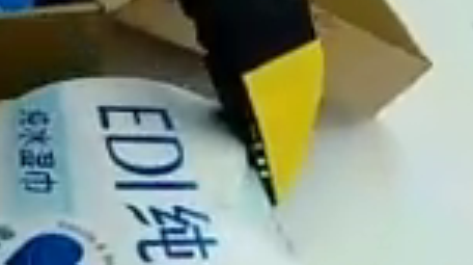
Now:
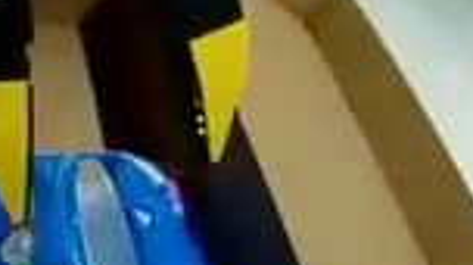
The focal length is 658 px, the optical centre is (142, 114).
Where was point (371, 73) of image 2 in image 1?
out of view
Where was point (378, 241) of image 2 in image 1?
out of view
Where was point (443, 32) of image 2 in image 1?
out of view
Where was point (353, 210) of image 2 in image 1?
out of view
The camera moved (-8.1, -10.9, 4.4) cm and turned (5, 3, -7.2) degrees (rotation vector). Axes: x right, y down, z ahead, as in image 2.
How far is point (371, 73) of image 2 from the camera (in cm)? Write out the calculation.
In image 1: out of view, so can't triangulate
Depth: about 38.9 cm
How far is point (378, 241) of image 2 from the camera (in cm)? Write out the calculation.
In image 1: out of view, so can't triangulate
Depth: about 32.4 cm
